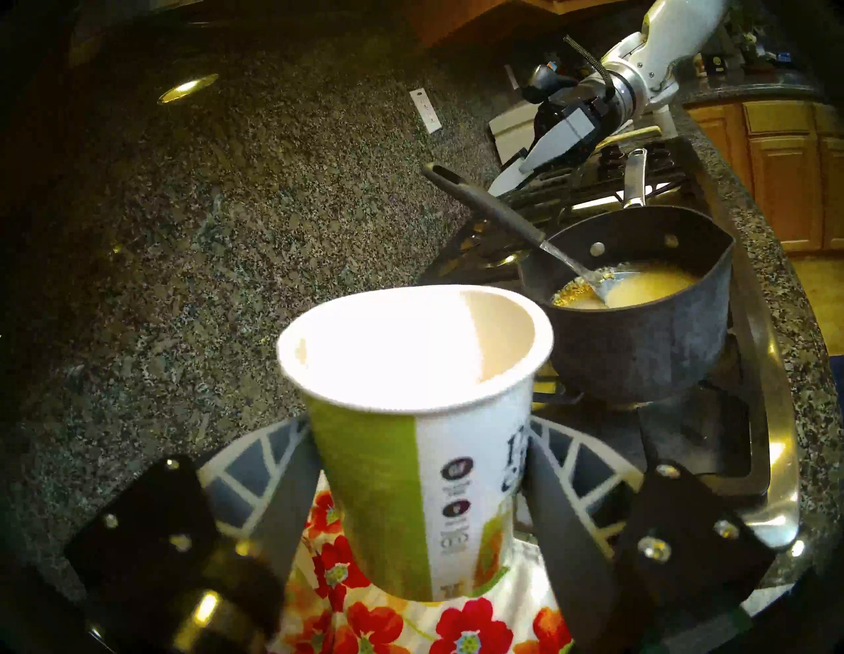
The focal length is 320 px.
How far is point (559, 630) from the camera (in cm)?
15.8
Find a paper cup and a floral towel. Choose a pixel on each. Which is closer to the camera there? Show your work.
Paper cup: at (414, 378), depth ≈ 12.9 cm
Floral towel: at (335, 611), depth ≈ 22.4 cm
Depths: 12.9 < 22.4
Closer: paper cup
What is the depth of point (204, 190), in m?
0.393
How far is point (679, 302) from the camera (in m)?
0.163
